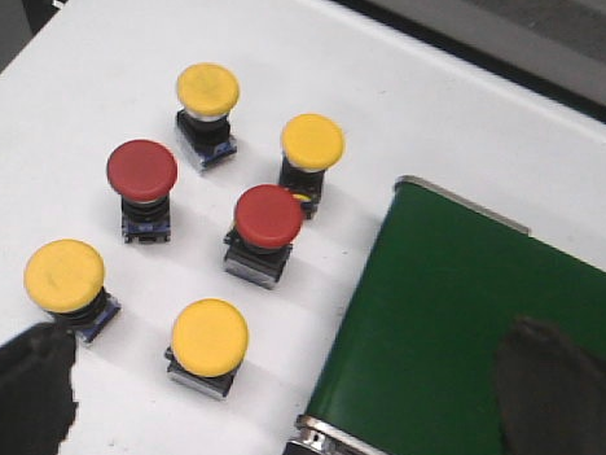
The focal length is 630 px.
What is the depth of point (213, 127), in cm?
40.1
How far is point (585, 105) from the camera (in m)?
0.515
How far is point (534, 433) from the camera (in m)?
0.105
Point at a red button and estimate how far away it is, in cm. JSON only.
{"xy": [267, 215], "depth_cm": 34.9}
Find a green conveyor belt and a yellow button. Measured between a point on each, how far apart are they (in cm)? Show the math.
Green conveyor belt: pixel (484, 338), depth: about 34.2 cm
Yellow button: pixel (209, 338), depth: about 31.4 cm
Offset across the image: about 14.5 cm
Depth offset = 34.2 - 31.4 = 2.8 cm
Straight-line distance = sqrt(offset across the image^2 + depth offset^2) = sqrt(14.5^2 + 2.8^2) = 14.8 cm
